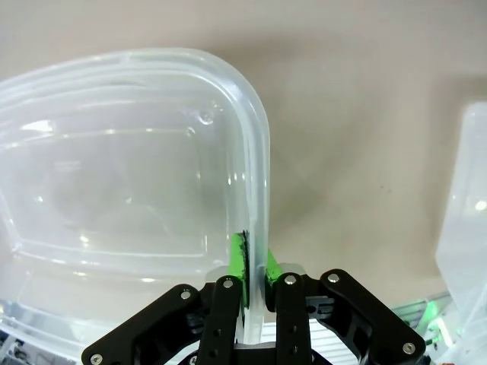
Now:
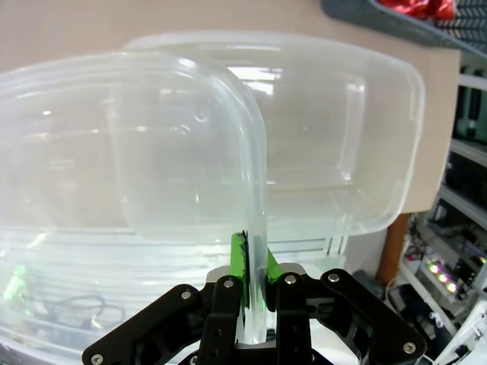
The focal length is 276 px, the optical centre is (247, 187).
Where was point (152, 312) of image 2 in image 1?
on the gripper
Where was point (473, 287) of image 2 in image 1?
out of view
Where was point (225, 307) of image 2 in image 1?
on the gripper
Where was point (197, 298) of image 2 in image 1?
on the gripper
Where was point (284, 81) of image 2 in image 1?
out of view
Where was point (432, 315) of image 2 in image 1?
out of view
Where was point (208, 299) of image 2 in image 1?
on the gripper
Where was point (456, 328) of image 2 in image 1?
out of view
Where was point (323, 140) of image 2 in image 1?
out of view
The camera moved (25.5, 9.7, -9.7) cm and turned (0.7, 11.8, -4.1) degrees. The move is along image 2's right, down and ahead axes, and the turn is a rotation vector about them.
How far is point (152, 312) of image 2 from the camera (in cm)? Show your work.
Match in image 1: it moves with the camera, so can't triangulate
Depth by eye ~ 9.1 cm
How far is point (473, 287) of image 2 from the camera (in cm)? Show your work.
Match in image 1: out of view, so can't triangulate
Depth by eye ~ 100.1 cm
